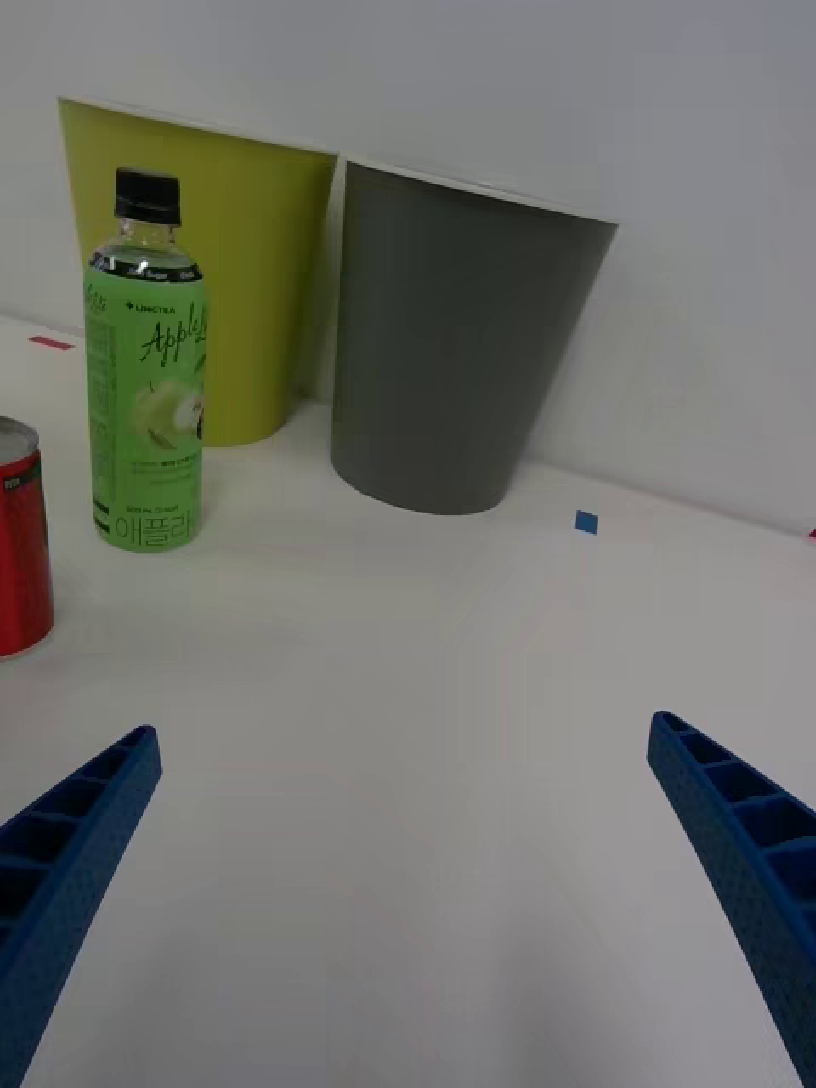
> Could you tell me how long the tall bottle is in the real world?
20.7 cm
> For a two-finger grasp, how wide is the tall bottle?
6.3 cm
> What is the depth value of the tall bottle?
34.8 cm
